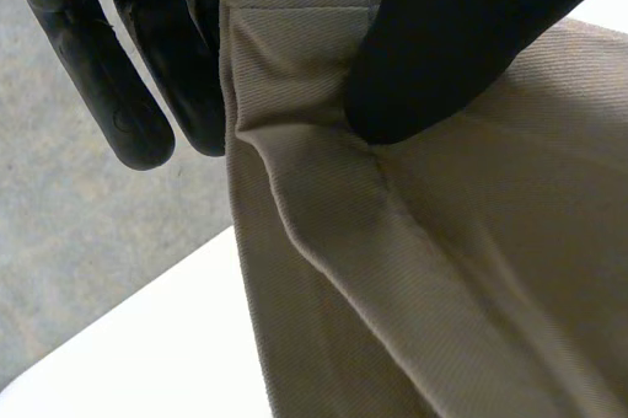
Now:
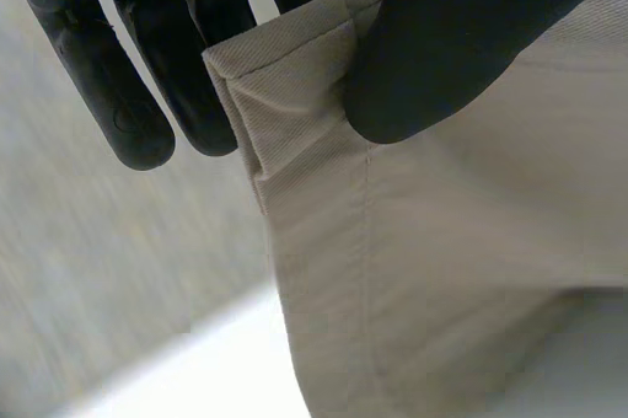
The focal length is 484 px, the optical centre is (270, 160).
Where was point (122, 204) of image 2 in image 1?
[64, 157]
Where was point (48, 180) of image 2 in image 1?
out of view
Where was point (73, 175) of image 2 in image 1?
[7, 128]
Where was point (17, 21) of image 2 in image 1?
out of view
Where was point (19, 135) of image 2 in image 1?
out of view
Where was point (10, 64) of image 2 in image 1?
out of view
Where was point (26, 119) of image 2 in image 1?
out of view
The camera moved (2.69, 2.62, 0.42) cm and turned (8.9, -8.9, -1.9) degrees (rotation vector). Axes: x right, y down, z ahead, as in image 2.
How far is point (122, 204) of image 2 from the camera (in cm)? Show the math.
In image 1: (64, 157)
Lens distortion: small
With the camera's turn undone = (64, 157) rotated by (-8.9, 8.9, 1.9) degrees = (145, 226)
Disparity in x = 145 − 122 = 23 px
Pixels from centre = 145 − 270 = -125 px
Depth = (focal length × move right − pixels from centre × move ahead) / disparity = (484 × 2.69 − (-125) × 0.42) / 23 = (1301.96 − (-52.5)) / 23 = 1354.46 / 23 = 58.9 cm
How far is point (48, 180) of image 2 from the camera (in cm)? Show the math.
In image 1: out of view, so can't triangulate
Depth by eye ≈ 58.2 cm
